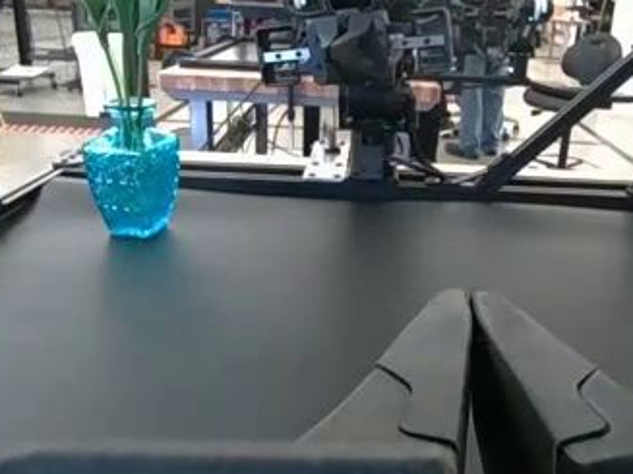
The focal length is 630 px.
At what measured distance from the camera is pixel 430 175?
77.6 centimetres

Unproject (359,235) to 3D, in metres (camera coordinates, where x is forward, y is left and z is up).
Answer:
(0.660, -0.046, 0.002)

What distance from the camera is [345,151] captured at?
0.868m

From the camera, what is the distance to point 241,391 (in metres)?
0.420

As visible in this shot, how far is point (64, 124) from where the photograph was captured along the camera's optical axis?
4489 mm

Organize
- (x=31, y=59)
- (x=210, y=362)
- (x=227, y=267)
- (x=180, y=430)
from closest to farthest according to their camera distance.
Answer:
(x=180, y=430)
(x=210, y=362)
(x=227, y=267)
(x=31, y=59)

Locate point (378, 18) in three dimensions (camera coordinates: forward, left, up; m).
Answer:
(0.543, -0.055, 0.192)

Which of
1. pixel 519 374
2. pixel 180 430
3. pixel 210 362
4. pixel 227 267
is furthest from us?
pixel 227 267

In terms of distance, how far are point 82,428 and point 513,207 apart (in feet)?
1.732

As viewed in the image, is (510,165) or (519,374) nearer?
(519,374)

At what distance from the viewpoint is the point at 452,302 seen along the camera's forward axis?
97mm

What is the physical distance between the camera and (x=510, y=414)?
0.249ft

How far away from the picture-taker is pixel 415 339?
8.2 cm

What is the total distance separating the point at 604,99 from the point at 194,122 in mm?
1349

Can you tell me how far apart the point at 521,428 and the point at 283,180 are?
2.339ft

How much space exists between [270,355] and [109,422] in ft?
0.363

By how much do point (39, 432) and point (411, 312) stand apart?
265 millimetres

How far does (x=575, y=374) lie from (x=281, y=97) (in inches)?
68.35

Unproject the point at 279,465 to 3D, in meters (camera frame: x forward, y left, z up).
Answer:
(0.037, 0.002, -0.013)

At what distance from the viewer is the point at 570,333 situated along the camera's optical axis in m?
0.470

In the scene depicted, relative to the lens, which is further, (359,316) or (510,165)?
(510,165)

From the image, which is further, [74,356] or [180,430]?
[74,356]

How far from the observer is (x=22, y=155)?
3.827m
